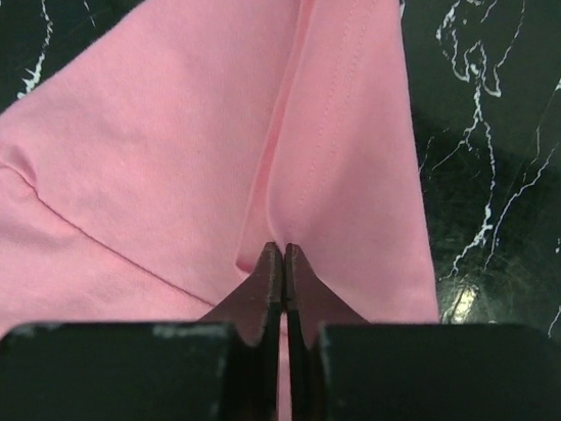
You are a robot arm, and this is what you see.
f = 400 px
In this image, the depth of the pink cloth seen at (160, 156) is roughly 15.2 centimetres.
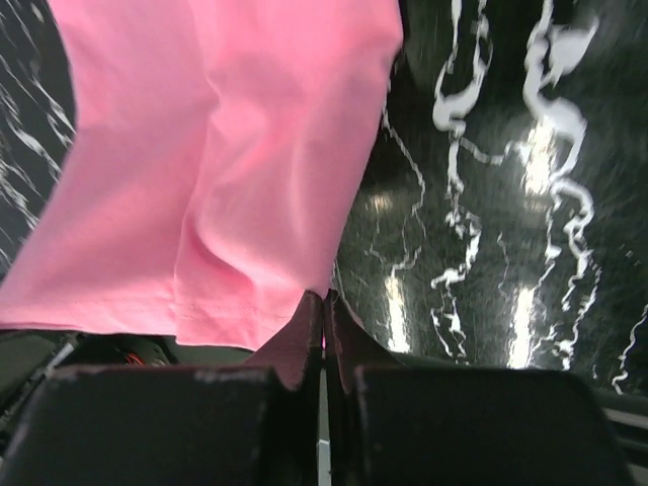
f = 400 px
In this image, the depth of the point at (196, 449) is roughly 3.0 centimetres.
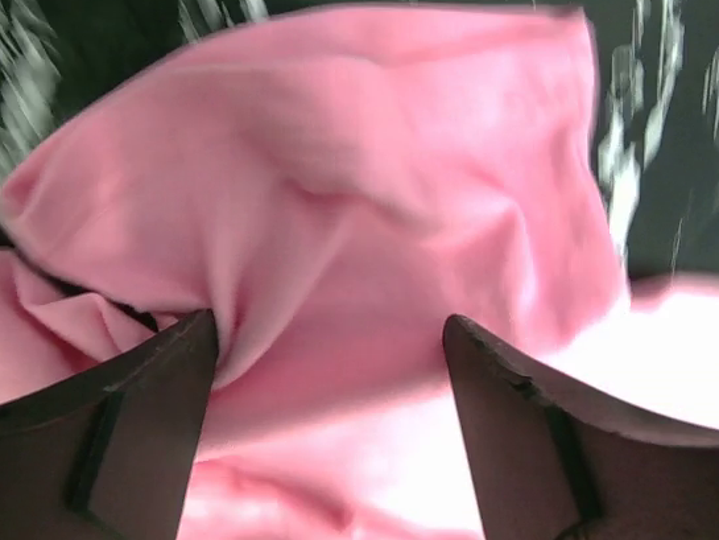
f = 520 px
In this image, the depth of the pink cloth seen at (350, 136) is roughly 13.0 centimetres.
